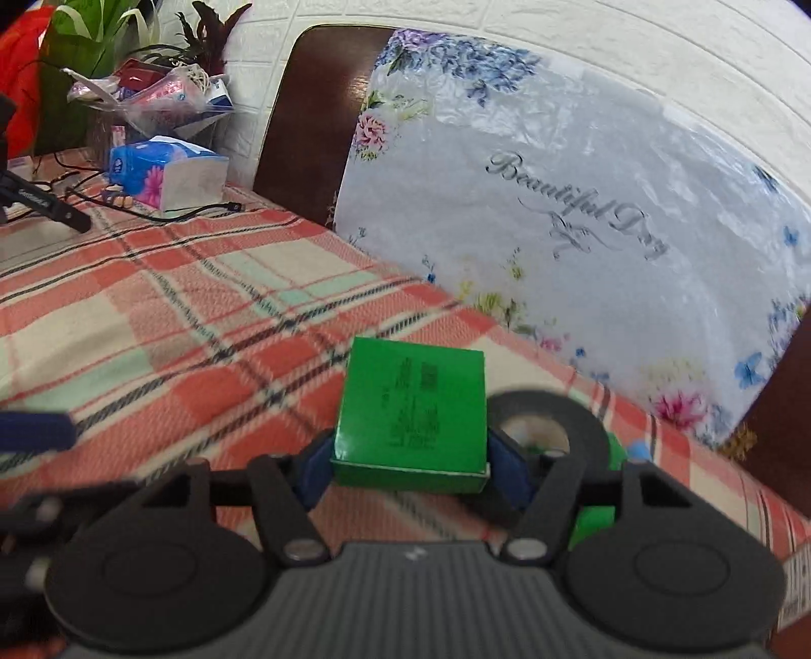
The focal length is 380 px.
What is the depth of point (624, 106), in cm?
22.1
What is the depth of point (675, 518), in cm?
5.6
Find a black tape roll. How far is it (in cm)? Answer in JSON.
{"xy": [589, 442], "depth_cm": 15.2}
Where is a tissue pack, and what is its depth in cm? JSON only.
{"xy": [167, 172], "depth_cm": 28.1}
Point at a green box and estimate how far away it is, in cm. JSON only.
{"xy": [412, 422], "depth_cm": 12.8}
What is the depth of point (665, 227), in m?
0.24
